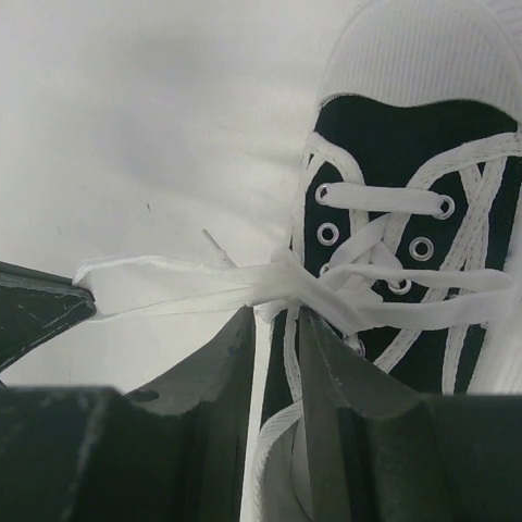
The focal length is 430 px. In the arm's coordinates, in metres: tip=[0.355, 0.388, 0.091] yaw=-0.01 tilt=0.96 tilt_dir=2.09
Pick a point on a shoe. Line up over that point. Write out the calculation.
Shoe: at (427, 198)
Where the gripper would land: (276, 316)
Offset right in the picture ≈ 0.044 m
Offset up in the picture ≈ 0.040 m
Picture right, in the arm's axes = (cos(yaw), sin(yaw)) = (cos(-0.01), sin(-0.01)) = (1.000, -0.010)
Picture up, in the arm's axes = (-sin(yaw), cos(yaw)) = (0.010, 1.000)
Move = offset right * picture right + offset up * picture up = 0.044 * (1.000, -0.010) + 0.040 * (0.010, 1.000) = (0.044, 0.040) m
New position = tip + move = (0.355, 0.388) + (0.044, 0.040) = (0.399, 0.428) m
Distance to move = sqrt(0.044^2 + 0.040^2) = 0.059 m
Lined up to begin with (within 0.02 m)? 0.059 >= 0.02, so no
